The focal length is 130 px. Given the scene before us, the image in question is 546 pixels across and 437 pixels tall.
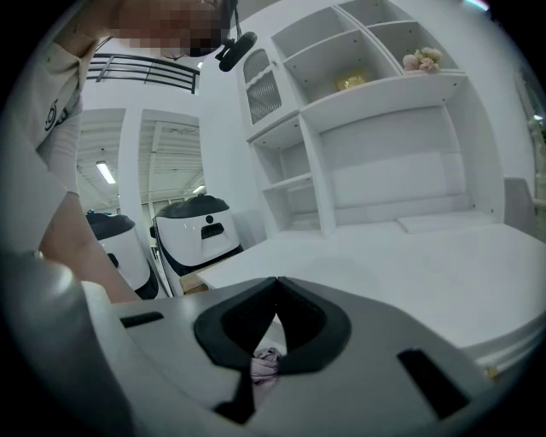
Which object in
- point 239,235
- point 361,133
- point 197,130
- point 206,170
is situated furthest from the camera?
point 197,130

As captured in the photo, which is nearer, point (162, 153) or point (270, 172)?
point (270, 172)

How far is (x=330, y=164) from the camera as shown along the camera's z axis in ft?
1.980

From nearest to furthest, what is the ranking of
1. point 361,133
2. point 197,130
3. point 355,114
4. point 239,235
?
point 355,114 → point 361,133 → point 239,235 → point 197,130

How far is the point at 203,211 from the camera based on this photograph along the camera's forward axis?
29.27 inches

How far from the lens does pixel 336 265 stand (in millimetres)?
287

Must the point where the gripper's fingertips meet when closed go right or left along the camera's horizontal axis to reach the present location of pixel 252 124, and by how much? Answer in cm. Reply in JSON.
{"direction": "left", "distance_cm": 10.3}

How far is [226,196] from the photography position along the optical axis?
48.08 inches

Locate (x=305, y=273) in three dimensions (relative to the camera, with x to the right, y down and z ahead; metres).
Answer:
(0.071, 0.132, 0.284)

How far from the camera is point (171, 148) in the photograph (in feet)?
6.899

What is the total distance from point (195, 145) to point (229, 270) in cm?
310.0

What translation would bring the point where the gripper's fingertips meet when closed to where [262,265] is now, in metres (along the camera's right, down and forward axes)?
(-0.032, 0.091, 0.260)

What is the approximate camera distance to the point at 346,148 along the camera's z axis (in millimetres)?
538

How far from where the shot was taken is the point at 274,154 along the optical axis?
69.3 centimetres

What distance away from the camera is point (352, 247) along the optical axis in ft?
1.169

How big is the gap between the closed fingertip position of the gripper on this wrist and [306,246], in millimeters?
365

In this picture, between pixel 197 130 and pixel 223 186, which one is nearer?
pixel 223 186

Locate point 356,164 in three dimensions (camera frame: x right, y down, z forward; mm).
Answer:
(385, -253, 532)

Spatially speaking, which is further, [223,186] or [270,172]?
[223,186]

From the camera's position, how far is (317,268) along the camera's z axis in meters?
0.293

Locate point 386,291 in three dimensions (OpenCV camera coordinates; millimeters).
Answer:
(185, 124, 158)

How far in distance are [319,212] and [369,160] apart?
0.370 m

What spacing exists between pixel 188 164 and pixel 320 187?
3.964 m

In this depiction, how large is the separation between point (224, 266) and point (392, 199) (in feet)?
2.438

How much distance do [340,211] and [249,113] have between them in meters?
0.672

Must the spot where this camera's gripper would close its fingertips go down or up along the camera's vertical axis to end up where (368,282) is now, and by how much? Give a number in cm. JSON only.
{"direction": "down", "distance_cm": 7.0}

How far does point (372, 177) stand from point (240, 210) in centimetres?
99.2
